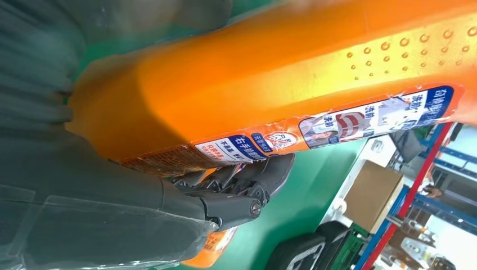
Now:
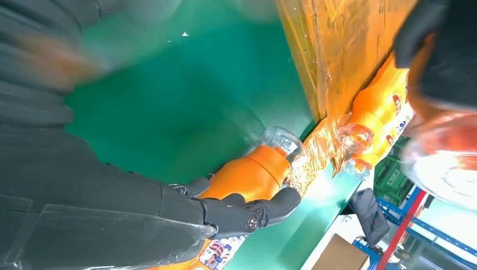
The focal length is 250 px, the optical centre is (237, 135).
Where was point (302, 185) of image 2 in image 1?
hidden
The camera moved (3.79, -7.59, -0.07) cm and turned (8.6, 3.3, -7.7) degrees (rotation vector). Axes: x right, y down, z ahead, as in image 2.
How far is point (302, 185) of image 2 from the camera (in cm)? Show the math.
Same point in image 1: hidden, so can't triangulate
Depth by eye ≈ 49.2 cm
